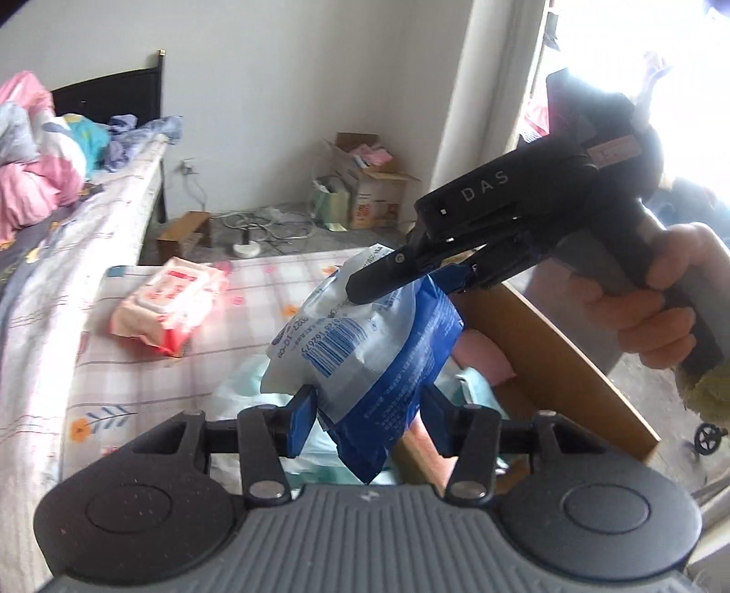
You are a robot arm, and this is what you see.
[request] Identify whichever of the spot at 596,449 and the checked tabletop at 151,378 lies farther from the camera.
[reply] The checked tabletop at 151,378.
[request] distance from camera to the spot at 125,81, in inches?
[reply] ~40.7in.
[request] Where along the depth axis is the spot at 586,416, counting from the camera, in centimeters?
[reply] ~37.4cm.
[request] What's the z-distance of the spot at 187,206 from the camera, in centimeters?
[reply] ~166.0cm.
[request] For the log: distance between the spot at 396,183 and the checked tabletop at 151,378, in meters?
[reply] ~1.604m.
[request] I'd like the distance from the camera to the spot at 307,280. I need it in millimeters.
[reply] ~608mm.
